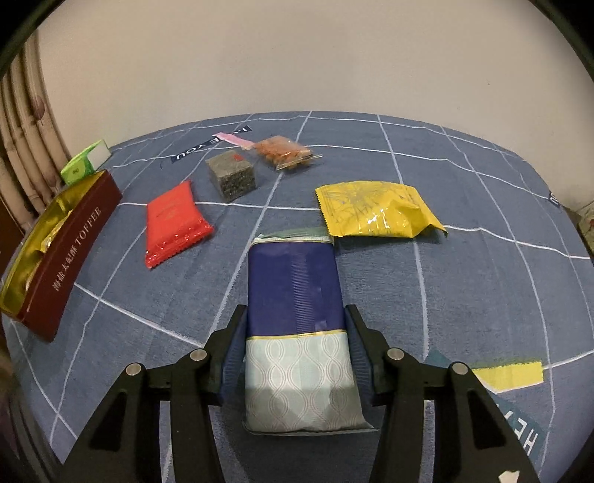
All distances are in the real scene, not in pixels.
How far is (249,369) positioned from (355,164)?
0.219 metres

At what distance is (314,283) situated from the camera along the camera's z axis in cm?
11.8

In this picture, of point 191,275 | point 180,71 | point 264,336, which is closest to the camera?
point 264,336

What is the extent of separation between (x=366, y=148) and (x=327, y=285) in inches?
8.39

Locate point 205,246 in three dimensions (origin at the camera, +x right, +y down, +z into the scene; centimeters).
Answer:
(-7.1, -0.5, 17.0)

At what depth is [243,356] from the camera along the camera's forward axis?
0.097 m

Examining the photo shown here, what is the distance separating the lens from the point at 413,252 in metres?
0.150

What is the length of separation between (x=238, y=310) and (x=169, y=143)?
410 millimetres

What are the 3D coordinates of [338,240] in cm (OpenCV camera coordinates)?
(3.0, -0.9, 16.2)

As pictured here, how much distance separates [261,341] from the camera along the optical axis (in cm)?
10.0

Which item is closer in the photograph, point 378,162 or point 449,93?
point 378,162

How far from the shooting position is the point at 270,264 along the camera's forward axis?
126mm

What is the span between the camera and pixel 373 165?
0.227 metres

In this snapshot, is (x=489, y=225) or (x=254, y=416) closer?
(x=254, y=416)

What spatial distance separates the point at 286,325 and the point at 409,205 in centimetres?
11.7

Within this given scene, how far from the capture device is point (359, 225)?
5.85 inches

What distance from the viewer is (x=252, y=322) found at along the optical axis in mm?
106

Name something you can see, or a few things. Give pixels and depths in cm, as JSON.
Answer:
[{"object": "blue packet", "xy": [297, 297], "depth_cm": 11.3}]
